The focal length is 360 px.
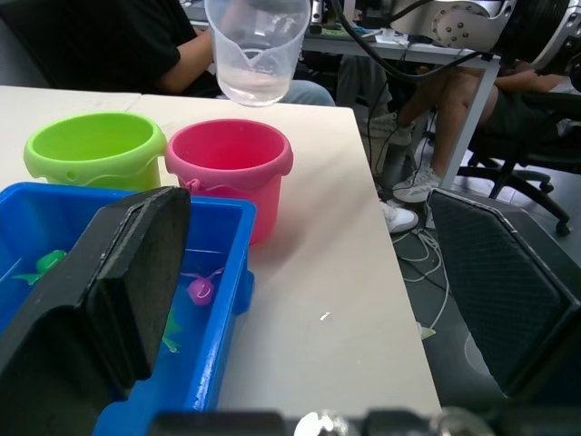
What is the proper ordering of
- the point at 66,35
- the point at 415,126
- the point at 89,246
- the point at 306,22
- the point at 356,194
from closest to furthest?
the point at 89,246, the point at 306,22, the point at 356,194, the point at 66,35, the point at 415,126

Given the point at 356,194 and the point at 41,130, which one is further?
the point at 356,194

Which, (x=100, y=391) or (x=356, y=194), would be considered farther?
(x=356, y=194)

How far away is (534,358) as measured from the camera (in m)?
0.062

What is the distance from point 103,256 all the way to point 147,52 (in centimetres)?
90.9

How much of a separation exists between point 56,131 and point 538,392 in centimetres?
39.4

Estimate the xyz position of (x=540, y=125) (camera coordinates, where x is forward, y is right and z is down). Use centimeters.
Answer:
(124.1, 87.3, -31.9)

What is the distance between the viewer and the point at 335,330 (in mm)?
268

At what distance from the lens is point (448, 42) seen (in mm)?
316

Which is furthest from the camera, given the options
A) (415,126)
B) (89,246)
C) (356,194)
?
(415,126)

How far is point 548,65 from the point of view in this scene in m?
0.307

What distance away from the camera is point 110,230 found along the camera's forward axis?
65 millimetres

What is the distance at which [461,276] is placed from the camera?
8.3cm

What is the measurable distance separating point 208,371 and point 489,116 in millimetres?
1418

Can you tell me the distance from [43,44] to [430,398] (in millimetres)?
979

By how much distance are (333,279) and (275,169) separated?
107 mm

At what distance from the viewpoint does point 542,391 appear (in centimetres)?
6.2

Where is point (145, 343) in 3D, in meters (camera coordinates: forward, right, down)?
(0.067, -0.027, 0.024)

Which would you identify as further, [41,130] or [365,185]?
[365,185]

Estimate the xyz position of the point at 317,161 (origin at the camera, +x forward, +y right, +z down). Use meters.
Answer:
(0.472, 0.035, -0.073)

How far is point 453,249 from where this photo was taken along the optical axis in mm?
88

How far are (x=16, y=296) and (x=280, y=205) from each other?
0.800 ft

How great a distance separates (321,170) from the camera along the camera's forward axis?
456 mm
